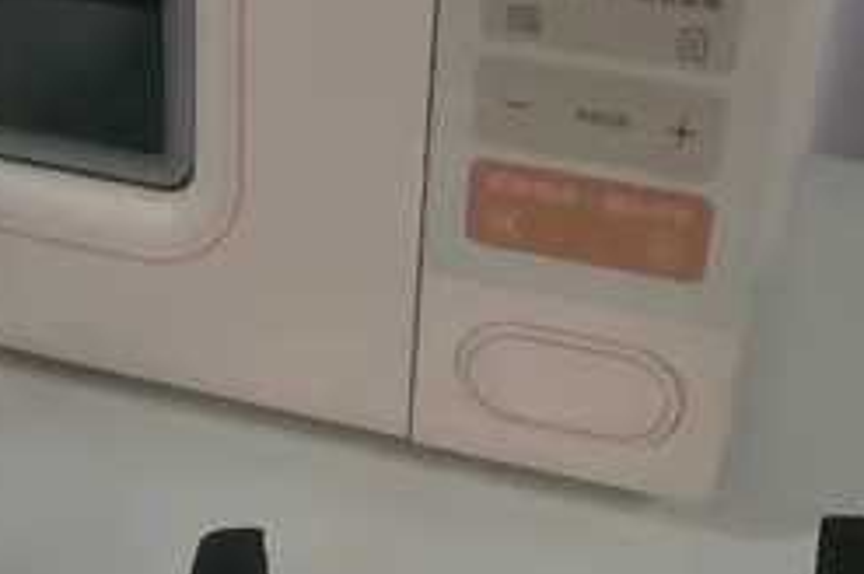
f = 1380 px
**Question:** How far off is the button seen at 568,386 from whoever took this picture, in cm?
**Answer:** 35.1cm.

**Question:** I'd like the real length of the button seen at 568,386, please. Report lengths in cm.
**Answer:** 5.8cm.

